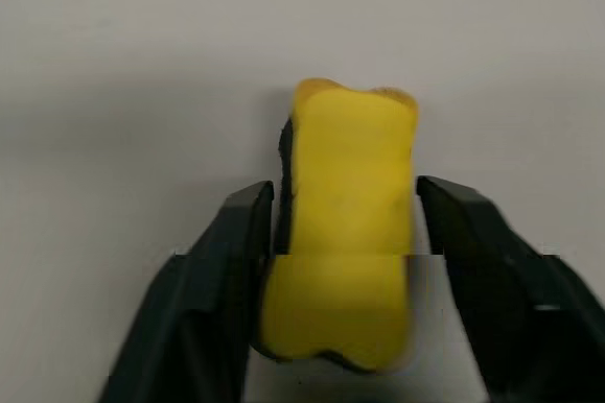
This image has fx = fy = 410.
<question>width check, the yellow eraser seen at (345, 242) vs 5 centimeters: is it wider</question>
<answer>no</answer>
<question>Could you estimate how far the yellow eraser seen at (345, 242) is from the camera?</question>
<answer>around 9 centimeters</answer>
